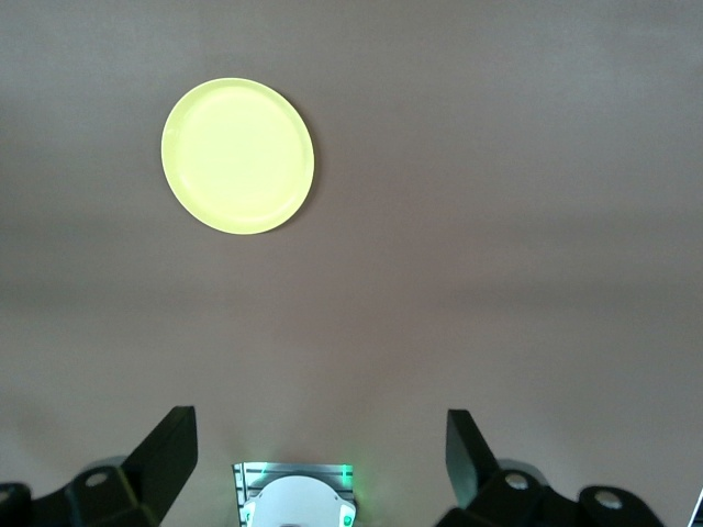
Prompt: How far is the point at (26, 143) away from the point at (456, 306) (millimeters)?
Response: They're about 596 mm apart.

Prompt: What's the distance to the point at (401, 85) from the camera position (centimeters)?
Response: Depth: 49.8 cm.

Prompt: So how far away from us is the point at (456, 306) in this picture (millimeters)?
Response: About 591 mm.

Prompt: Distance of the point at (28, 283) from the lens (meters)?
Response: Close to 0.593 m.

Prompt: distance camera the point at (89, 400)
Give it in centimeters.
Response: The point at (89, 400) sits about 65.8 cm away.

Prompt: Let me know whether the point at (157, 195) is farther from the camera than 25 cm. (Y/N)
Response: Y

